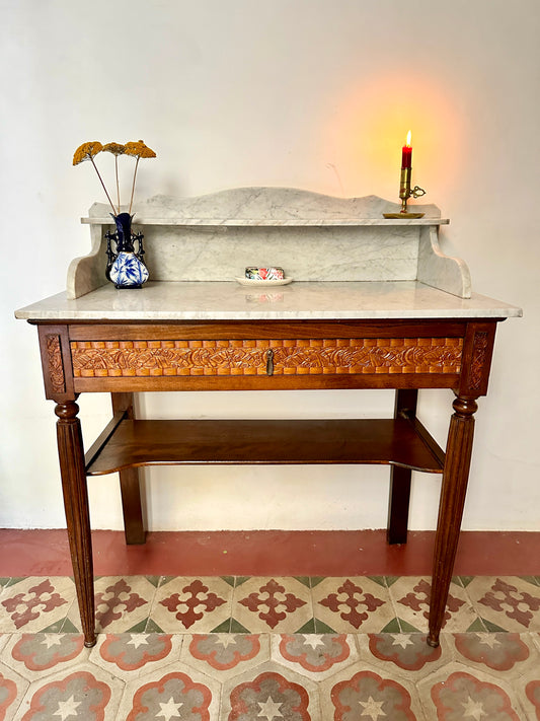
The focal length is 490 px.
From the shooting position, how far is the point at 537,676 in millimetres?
1490

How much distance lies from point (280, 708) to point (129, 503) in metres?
0.97

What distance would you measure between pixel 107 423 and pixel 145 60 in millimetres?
1359

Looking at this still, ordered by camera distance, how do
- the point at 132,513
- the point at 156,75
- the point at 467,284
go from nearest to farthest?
the point at 467,284 < the point at 156,75 < the point at 132,513

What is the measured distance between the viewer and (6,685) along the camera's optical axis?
1462 millimetres

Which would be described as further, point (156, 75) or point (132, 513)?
point (132, 513)

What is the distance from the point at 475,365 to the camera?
1368mm

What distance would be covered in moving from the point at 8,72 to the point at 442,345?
1.74m

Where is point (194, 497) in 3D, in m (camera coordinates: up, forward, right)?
(-0.60, 2.15, -0.33)

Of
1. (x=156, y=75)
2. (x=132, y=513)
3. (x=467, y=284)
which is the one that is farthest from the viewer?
(x=132, y=513)

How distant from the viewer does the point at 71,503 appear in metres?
1.46

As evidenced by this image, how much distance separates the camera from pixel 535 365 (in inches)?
79.6

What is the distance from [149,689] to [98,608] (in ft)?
1.33

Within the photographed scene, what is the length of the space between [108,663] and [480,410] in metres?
1.65

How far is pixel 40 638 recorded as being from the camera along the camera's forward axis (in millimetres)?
1626

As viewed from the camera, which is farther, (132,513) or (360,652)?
(132,513)

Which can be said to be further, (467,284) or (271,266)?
(271,266)

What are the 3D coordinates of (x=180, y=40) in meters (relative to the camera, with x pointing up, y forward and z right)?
(1.12, 1.72, -0.31)

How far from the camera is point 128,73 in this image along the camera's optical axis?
1.74 m

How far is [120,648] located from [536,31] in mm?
2524

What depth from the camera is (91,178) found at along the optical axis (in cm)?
181

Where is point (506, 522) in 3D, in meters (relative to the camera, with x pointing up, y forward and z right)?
(-0.72, 2.19, 1.05)

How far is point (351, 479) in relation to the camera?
214 cm
